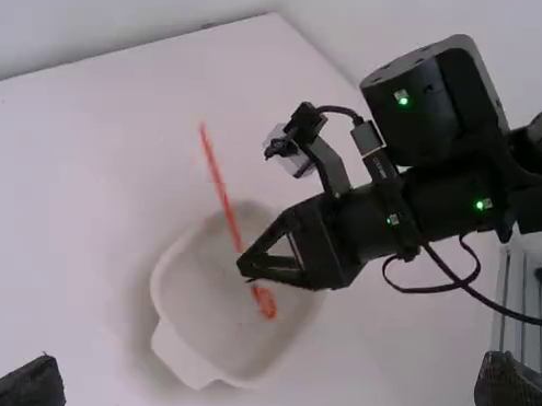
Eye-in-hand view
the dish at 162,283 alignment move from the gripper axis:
Left by 9 centimetres; down by 14 centimetres
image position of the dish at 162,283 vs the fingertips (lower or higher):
Higher
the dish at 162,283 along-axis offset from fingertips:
24 centimetres
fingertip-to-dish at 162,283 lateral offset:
Left by 9 centimetres
